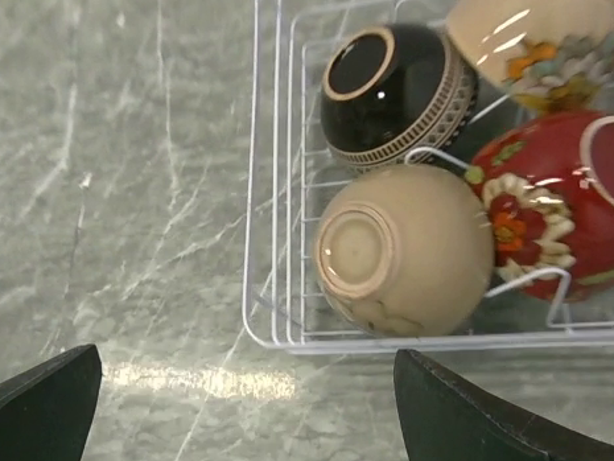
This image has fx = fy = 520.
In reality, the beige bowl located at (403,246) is 101 millimeters wide.
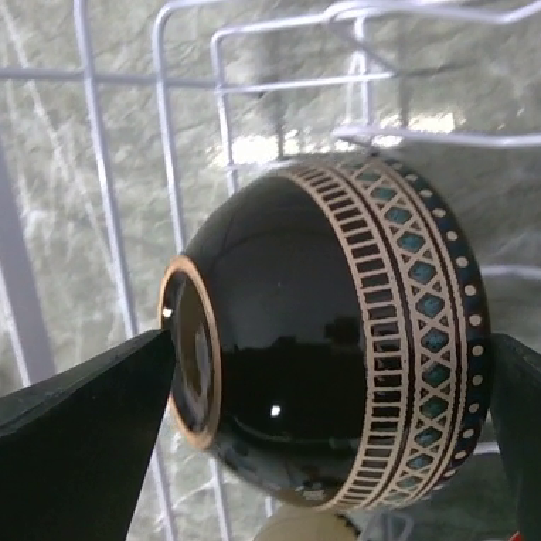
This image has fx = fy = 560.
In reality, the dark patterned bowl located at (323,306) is 78 millimeters wide.
